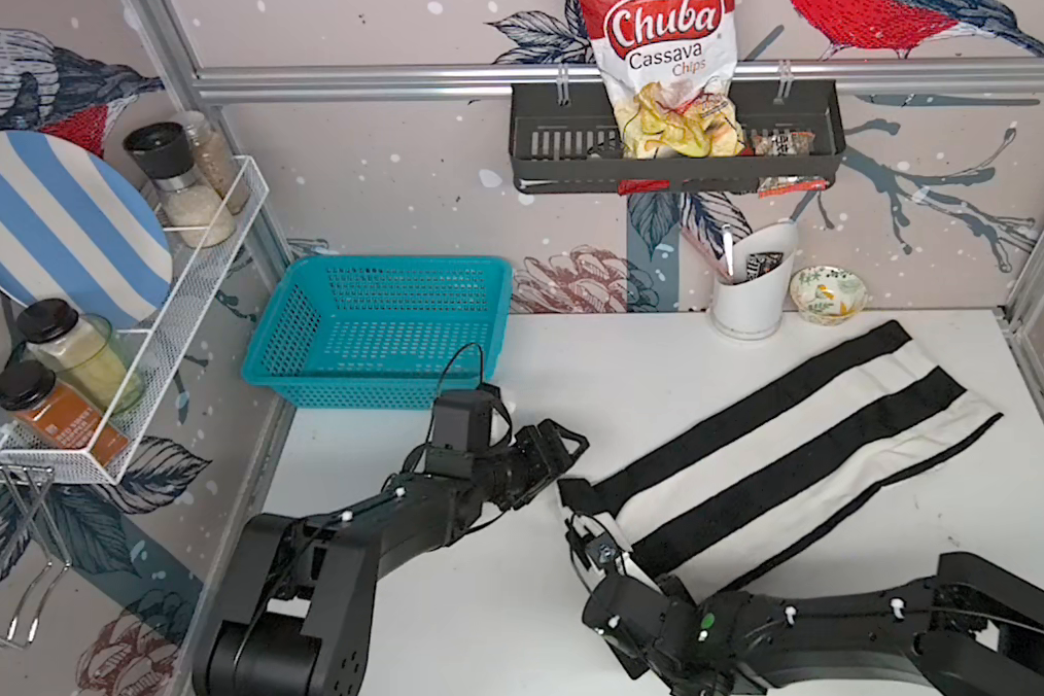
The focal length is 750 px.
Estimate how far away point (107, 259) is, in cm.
76.3
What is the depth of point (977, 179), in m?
1.13
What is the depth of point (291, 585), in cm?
53.7
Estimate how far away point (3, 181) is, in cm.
69.0
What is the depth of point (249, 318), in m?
1.13
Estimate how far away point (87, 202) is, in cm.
76.3
